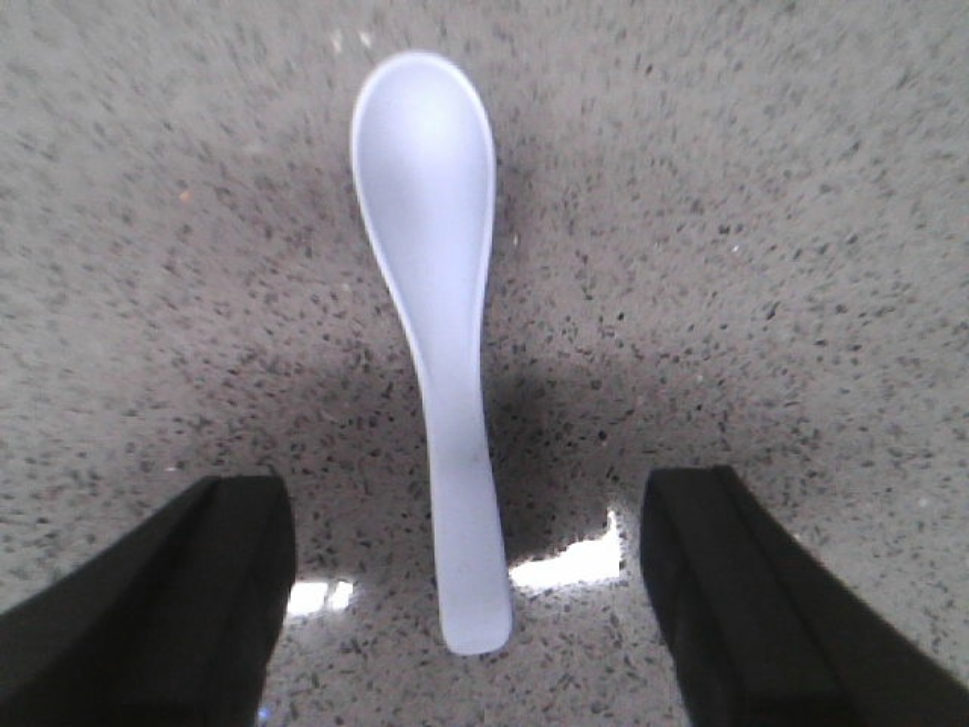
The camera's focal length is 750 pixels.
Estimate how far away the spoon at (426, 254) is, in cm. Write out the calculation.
Real size ≈ 14.9 cm
Edges: (419, 51), (440, 617)
Size in pixels = √((440 − 419)² + (617 − 51)²) = 566 px
Distance = focal length × real size ÷ size in pixels = 750 × 14.9 ÷ 566 = 19.7 cm
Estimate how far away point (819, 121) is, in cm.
22.7
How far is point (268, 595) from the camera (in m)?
0.098
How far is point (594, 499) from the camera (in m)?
0.212
